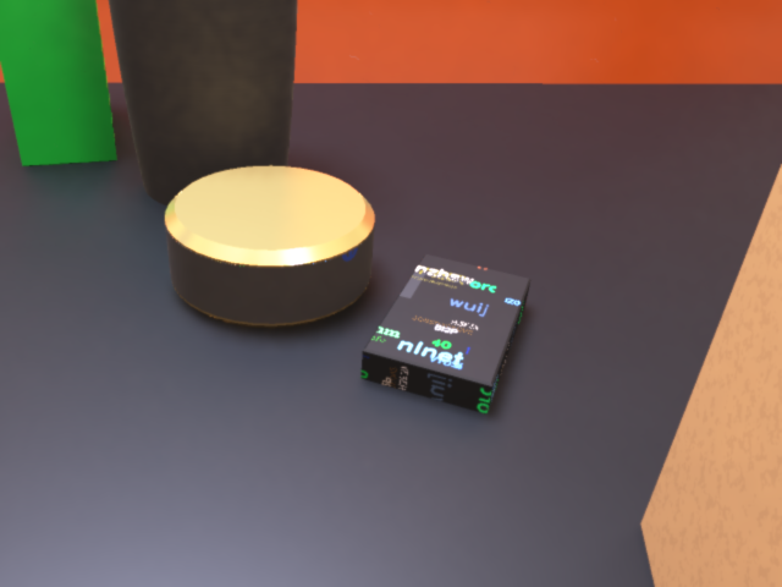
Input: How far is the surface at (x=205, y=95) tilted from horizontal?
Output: 87 degrees
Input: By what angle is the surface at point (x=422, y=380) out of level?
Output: 90 degrees
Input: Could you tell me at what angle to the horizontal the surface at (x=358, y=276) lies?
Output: 90 degrees
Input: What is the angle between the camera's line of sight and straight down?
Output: 57 degrees
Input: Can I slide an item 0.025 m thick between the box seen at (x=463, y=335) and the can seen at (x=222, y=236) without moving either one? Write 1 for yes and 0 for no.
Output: 0
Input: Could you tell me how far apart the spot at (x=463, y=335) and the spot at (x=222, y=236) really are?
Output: 0.097 m
